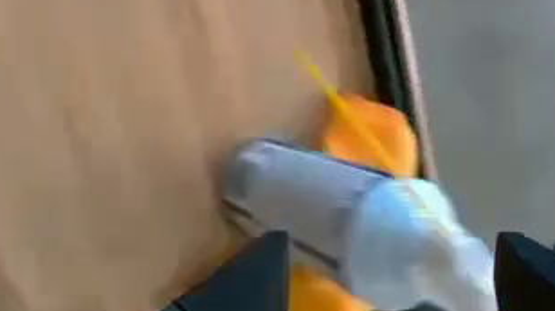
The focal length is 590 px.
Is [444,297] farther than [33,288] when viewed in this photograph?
No

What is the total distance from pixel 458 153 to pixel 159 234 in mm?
1332

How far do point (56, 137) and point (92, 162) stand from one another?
2.5 centimetres

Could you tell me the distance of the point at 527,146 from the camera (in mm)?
1712

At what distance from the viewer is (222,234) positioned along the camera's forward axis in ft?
1.37

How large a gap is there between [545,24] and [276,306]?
183.8 centimetres

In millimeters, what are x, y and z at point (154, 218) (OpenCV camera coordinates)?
(-79, 41, 393)

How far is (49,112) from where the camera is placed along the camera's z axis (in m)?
0.36

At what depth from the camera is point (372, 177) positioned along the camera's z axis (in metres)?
0.28

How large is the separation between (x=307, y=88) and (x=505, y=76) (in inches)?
54.12

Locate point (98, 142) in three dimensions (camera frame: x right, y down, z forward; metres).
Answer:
(-0.108, -0.008, 0.372)

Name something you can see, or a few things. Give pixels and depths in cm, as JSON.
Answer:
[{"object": "orange-yellow microfiber cloth", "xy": [370, 132], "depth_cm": 41.7}]

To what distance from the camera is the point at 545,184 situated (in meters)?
1.77

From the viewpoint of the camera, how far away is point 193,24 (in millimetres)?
388

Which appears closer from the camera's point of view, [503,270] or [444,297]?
[503,270]

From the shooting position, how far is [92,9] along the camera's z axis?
361 millimetres

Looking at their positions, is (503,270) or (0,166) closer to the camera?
(503,270)

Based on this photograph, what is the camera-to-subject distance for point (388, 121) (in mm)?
420
